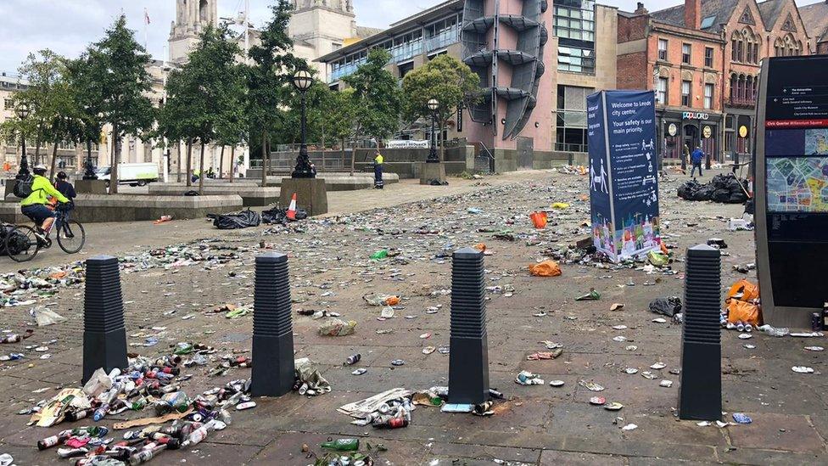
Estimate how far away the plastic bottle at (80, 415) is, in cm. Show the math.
Edge pixels: (65, 417), (92, 413)
Physical size ≈ 20.0 cm
Size in pixels = √((92 − 65)² + (417 − 413)²) = 27 px
Focal length ≈ 670 px
Distance = focal length × physical size ÷ size in pixels = 670 × 20.0 ÷ 27 = 496.3 cm
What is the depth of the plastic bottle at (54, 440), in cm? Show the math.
Edge pixels: (36, 446), (72, 432)
Physical size ≈ 25.2 cm
Size in pixels = √((72 − 36)² + (446 − 432)²) = 39 px
Distance = focal length × physical size ÷ size in pixels = 670 × 25.2 ÷ 39 = 432.9 cm
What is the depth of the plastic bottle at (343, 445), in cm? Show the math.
Edge pixels: (321, 444), (359, 444)
Physical size ≈ 23.3 cm
Size in pixels = 359 − 321 = 38 px
Distance = focal length × physical size ÷ size in pixels = 670 × 23.3 ÷ 38 = 410.8 cm
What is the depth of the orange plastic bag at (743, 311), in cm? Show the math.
Edge pixels: (726, 312), (760, 312)
Physical size ≈ 32.4 cm
Size in pixels = 760 − 726 = 34 px
Distance = focal length × physical size ÷ size in pixels = 670 × 32.4 ÷ 34 = 638.5 cm
